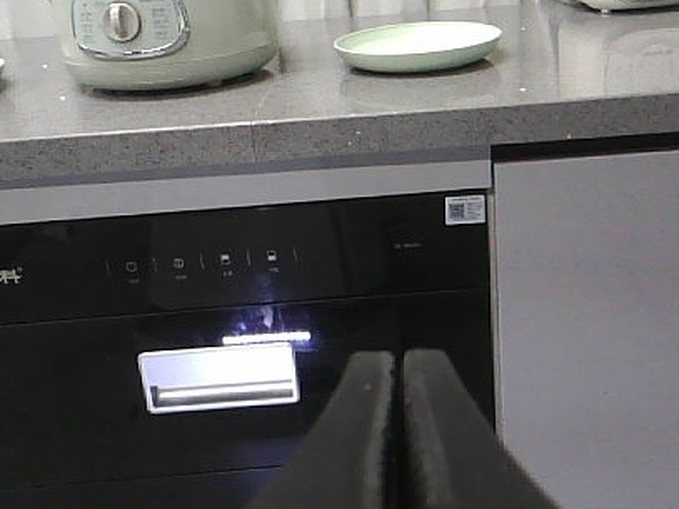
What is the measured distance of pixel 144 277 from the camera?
0.872 metres

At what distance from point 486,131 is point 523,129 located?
0.034 m

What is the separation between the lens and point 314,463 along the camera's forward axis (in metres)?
0.088

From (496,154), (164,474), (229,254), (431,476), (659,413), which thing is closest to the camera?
(431,476)

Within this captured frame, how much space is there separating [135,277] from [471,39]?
1.554 ft

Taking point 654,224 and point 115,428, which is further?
point 115,428

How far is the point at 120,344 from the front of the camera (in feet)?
2.978

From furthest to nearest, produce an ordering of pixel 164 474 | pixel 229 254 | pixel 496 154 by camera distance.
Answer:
pixel 164 474
pixel 229 254
pixel 496 154

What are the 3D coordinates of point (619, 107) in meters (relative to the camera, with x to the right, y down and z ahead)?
(0.259, -0.136, 0.755)

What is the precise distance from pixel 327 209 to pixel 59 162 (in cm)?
25.5

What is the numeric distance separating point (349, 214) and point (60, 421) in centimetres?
39.9

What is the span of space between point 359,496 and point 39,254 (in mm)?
840

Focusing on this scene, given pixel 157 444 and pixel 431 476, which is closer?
pixel 431 476

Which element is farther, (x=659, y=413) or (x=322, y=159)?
(x=659, y=413)

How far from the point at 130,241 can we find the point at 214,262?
0.084m

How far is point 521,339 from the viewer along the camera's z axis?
34.70 inches

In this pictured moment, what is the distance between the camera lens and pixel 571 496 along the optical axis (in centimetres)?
96.8

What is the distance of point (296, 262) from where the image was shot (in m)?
0.858

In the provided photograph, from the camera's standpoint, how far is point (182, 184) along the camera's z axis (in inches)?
32.40

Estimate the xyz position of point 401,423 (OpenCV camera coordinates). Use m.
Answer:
(0.007, 0.020, 0.101)

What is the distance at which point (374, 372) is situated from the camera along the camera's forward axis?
0.110 meters

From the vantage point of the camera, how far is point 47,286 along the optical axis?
88.1cm

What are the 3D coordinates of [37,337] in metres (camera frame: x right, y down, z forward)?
(-0.312, 0.086, 0.908)
